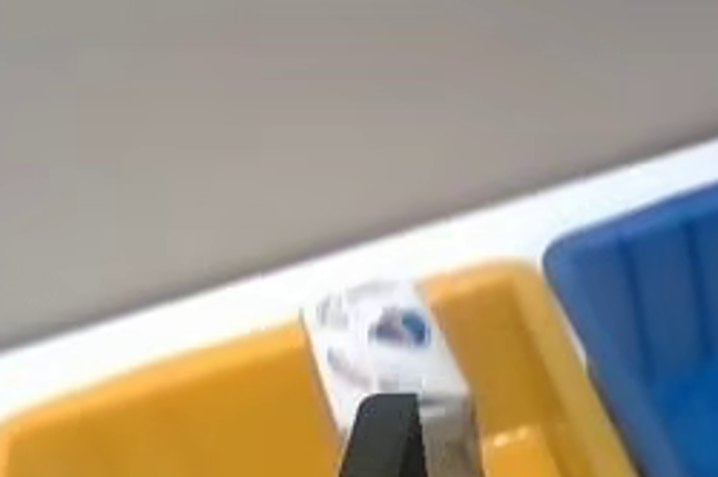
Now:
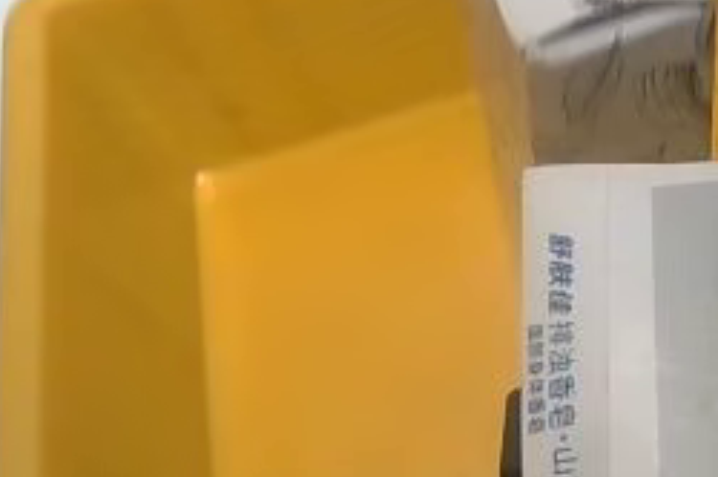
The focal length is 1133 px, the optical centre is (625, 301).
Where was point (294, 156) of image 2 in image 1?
out of view
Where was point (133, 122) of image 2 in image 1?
out of view
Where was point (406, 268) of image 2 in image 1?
out of view
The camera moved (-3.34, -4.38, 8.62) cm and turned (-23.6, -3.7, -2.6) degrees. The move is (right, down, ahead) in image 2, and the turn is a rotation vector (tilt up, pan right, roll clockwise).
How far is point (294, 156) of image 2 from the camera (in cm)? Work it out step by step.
Same point in image 1: out of view, so can't triangulate
Estimated depth ≈ 30.0 cm
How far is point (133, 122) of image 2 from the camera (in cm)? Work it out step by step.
Same point in image 1: out of view, so can't triangulate
Estimated depth ≈ 27.5 cm
